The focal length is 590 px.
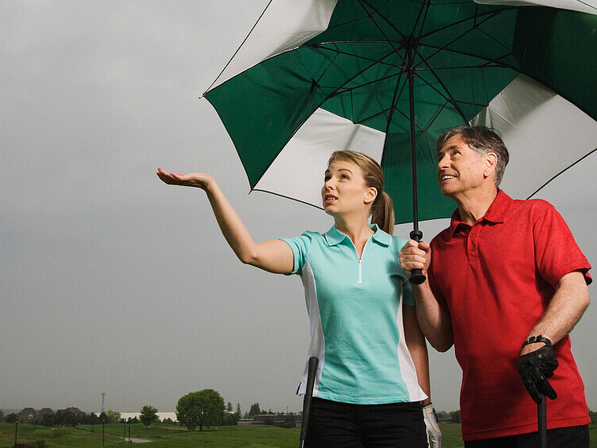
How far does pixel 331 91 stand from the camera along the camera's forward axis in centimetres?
301

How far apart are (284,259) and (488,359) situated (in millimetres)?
733

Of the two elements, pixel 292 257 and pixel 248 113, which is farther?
pixel 248 113

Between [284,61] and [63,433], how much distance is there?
148 ft

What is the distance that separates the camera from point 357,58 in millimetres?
2932

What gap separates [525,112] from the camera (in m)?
2.93

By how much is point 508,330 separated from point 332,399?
0.59m

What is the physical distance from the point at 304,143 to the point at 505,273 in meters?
1.41

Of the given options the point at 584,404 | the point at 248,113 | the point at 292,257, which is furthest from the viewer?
the point at 248,113

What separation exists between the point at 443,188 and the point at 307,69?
1.08 metres

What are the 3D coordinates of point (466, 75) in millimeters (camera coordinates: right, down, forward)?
(830, -735, 3005)

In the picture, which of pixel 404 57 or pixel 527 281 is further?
pixel 404 57

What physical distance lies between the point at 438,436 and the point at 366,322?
53cm

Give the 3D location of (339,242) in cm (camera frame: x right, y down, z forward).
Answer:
(15, 7, 217)

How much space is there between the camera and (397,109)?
3.13 metres

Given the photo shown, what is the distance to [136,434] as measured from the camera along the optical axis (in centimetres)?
5602

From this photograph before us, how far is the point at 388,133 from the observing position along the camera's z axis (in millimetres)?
3152

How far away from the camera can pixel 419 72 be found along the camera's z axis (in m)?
3.03

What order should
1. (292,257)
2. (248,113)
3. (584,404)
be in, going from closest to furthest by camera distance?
(584,404)
(292,257)
(248,113)

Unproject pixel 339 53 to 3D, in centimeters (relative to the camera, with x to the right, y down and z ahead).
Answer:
(19, -82, 287)

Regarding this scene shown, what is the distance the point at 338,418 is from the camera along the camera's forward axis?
6.26 ft

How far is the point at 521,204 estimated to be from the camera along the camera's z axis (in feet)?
6.52
